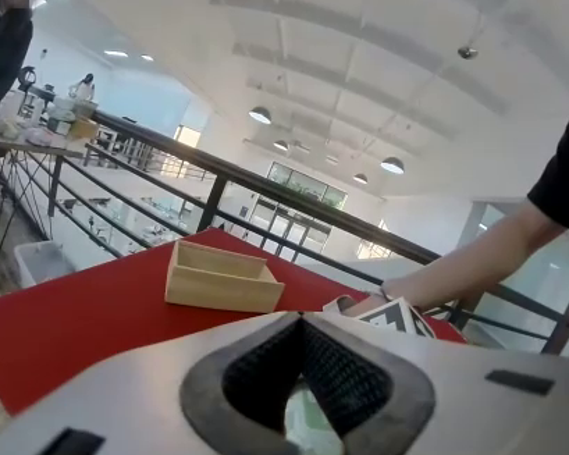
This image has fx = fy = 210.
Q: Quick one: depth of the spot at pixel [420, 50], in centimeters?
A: ~211.7 cm
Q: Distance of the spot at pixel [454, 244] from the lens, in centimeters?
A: ~320.3 cm
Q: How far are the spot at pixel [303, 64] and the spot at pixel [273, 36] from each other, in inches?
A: ~36.4 in
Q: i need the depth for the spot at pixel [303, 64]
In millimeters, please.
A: ~3813 mm
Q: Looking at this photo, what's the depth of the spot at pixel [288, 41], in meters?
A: ~3.183 m
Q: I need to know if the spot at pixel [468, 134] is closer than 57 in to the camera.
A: no
